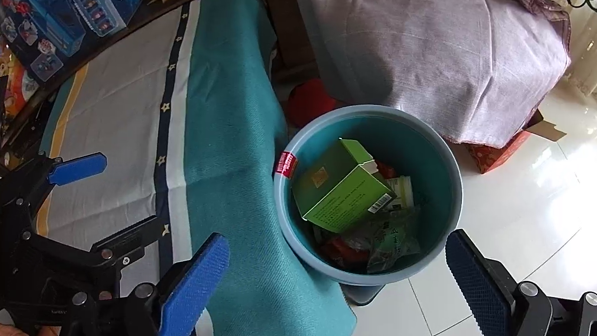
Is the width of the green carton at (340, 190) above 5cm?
yes
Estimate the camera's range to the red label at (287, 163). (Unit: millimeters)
~337mm
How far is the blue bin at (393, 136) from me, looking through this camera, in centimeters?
~38.6cm
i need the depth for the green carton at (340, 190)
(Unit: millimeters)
~313mm
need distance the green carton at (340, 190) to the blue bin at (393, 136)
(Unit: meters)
~0.129m
